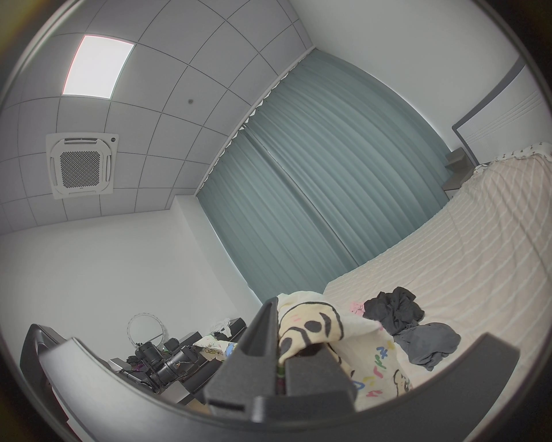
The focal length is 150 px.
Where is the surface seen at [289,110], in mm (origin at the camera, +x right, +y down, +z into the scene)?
(192, -1472, 1706)

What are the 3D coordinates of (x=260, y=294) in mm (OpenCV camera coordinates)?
(-249, 1230, 2329)

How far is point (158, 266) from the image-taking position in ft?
6.217

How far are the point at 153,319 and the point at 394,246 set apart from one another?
113.24 inches

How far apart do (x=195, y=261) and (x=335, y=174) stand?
8.207ft

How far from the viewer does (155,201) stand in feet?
7.347

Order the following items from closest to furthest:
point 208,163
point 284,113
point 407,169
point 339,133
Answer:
point 407,169, point 339,133, point 284,113, point 208,163

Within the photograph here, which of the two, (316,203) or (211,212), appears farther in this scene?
(211,212)

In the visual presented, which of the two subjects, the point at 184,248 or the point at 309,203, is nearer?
the point at 309,203

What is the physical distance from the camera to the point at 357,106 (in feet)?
4.319

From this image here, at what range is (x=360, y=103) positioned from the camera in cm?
128.6

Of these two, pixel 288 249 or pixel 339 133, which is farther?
pixel 288 249

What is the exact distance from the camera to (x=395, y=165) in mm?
1253

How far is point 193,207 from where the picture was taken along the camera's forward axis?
8.625 feet

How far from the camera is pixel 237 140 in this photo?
7.149 feet

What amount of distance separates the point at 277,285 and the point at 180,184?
7.829ft

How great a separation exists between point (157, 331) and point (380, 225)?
9.832 ft

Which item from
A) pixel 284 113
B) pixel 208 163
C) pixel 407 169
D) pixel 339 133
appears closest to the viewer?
pixel 407 169

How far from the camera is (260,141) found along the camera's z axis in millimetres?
1973

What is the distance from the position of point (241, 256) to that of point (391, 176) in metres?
2.373

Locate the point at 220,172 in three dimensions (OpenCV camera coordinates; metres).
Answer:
(-0.946, -0.836, 2.426)

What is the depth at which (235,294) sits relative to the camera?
2148 mm

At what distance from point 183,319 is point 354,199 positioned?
2.737 m
